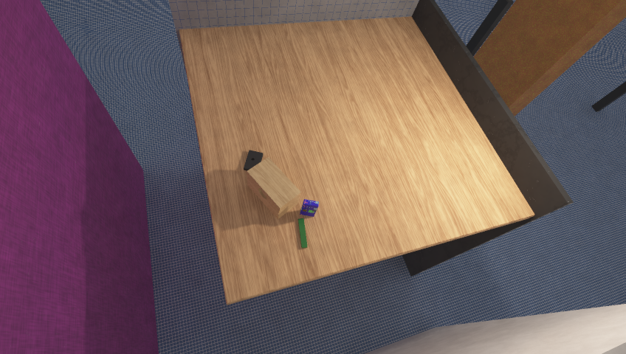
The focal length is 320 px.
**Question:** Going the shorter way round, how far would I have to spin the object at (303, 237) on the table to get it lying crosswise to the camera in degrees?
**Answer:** 82°

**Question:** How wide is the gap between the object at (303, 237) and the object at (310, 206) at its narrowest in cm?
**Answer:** 1.1 cm

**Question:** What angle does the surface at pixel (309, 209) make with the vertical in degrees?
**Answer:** 0°

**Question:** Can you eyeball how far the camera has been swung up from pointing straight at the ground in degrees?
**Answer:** 30°

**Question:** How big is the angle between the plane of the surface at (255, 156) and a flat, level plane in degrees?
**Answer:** 2°

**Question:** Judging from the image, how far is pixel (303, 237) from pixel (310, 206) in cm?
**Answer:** 8.1 cm

